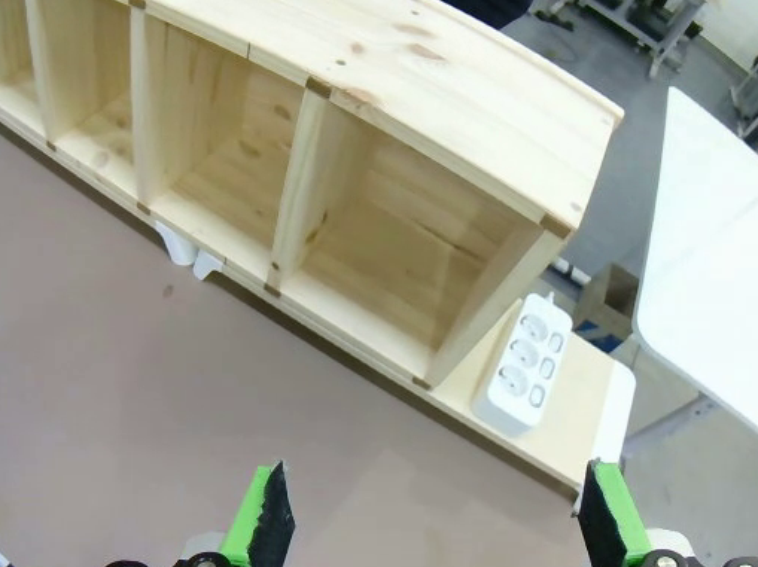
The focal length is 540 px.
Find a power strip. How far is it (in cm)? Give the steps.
Location: (527, 360)
Opposite edges: (501, 353), (553, 379)
Size in the image = sqrt((553 - 501)**2 + (379 - 353)**2) = 58 px
Real size ~ 6.9 cm
Distance from the camera = focal length * real size / size in the image = 540 * 6.9 / 58 = 64.2 cm
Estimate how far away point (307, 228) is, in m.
0.523
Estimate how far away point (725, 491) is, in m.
1.978
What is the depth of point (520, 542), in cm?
59.1
